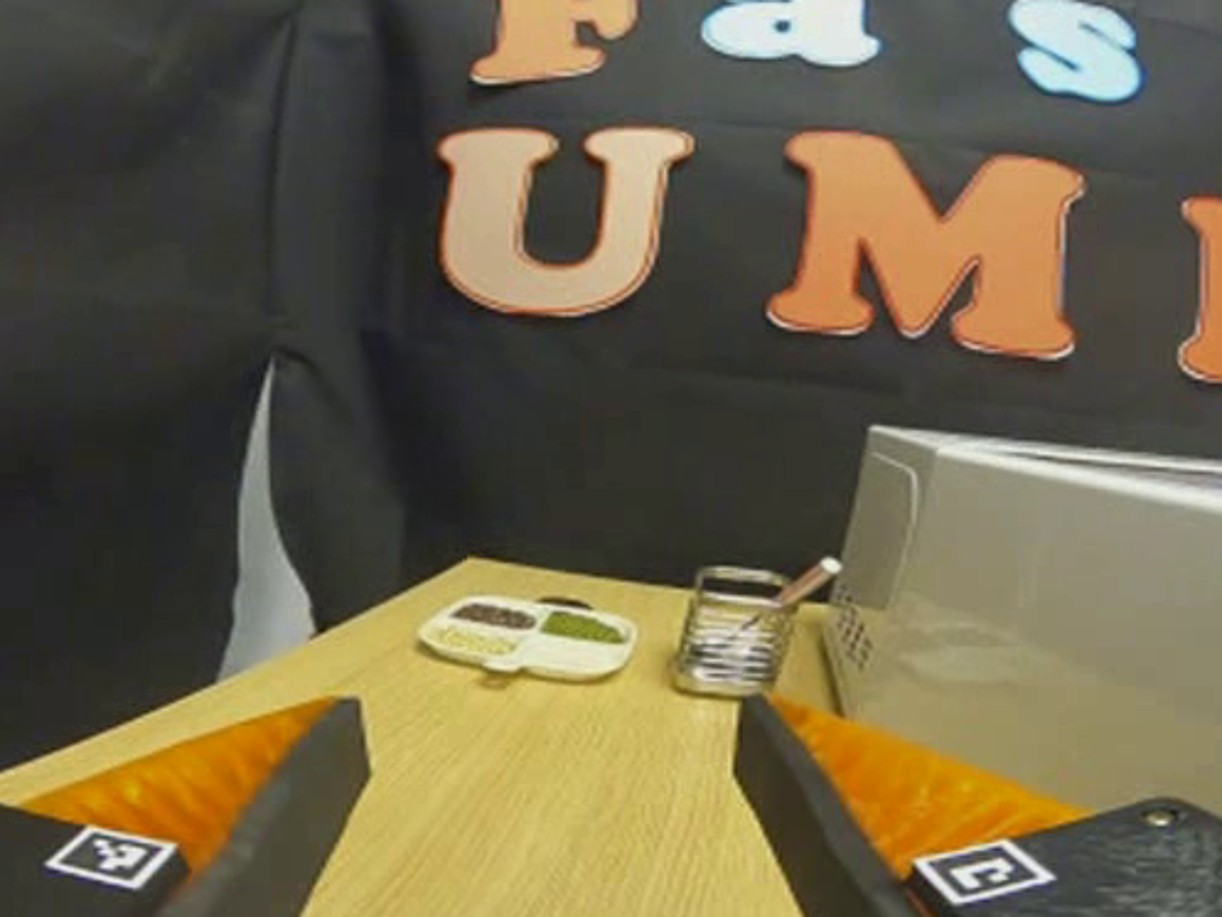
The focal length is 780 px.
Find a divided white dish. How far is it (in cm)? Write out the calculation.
Position in the image: (527, 635)
Opposite edges: (422, 624), (632, 650)
Size in the image = sqrt((632 - 422)**2 + (650 - 624)**2) = 212 px
Actual size ~ 17.4 cm
Distance from the camera = focal length * actual size / size in the image = 780 * 17.4 / 212 = 64.0 cm
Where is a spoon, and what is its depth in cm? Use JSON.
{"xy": [812, 583], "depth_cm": 48.2}
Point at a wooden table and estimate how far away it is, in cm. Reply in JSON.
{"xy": [520, 910], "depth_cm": 27.0}
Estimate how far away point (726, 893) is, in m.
0.290
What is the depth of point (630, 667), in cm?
60.2
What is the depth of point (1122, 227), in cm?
72.3
